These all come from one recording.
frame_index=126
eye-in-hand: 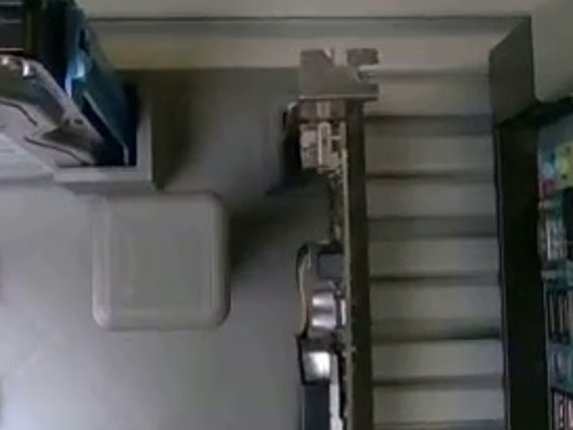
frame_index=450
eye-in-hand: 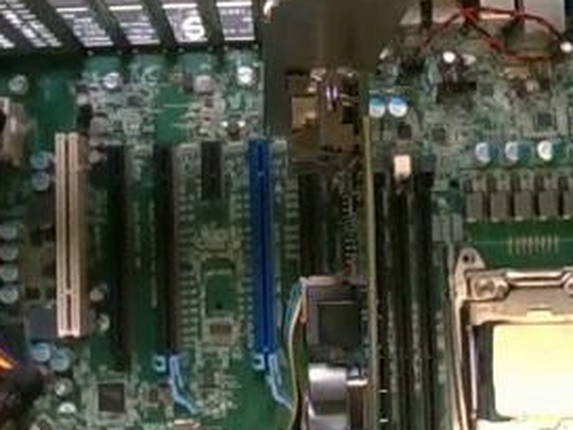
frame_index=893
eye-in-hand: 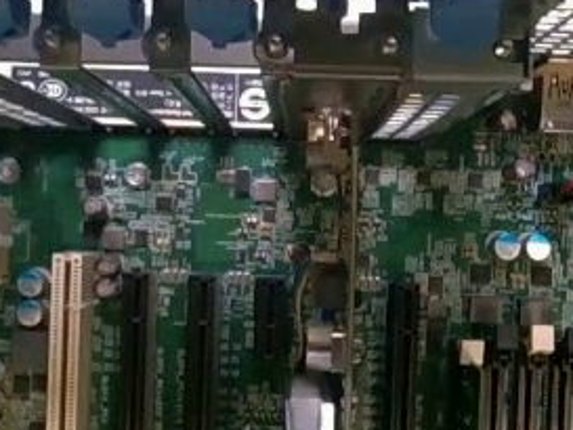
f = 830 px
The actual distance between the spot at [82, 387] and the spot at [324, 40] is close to 15 cm.
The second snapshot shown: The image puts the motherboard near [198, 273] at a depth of 36 cm.
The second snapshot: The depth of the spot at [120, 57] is 36 cm.
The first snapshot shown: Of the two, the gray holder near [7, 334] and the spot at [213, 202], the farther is the gray holder near [7, 334].
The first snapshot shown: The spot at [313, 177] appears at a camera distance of 29 cm.
